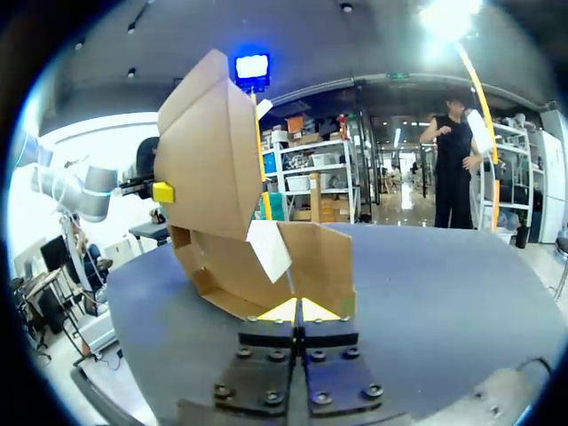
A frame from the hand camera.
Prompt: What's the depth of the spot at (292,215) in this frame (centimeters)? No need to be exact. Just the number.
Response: 327

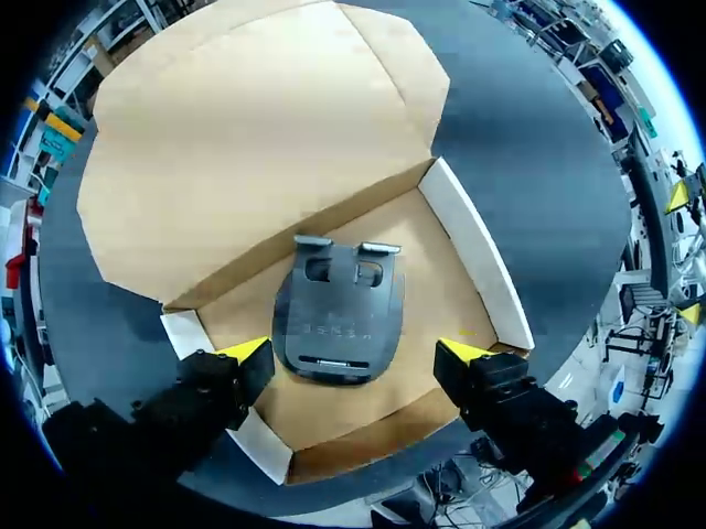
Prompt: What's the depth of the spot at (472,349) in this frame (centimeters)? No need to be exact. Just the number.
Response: 8

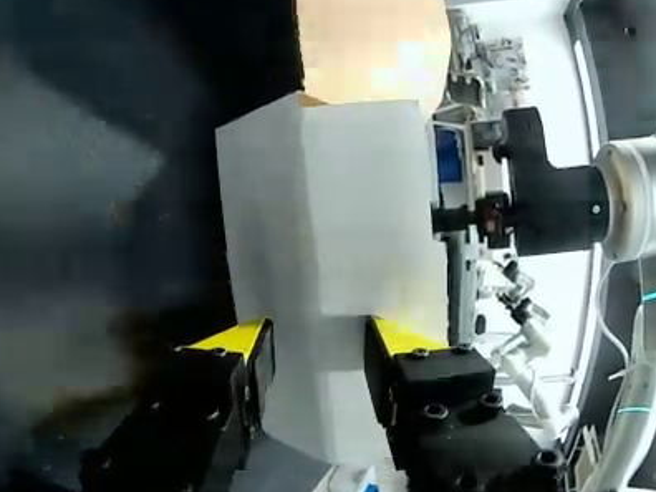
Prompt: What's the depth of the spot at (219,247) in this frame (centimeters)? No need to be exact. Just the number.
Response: 13

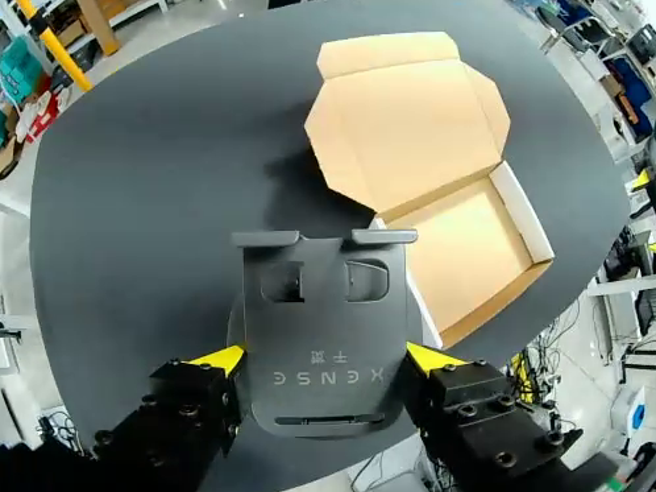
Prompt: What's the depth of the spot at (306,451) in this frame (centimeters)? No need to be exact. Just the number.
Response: 24

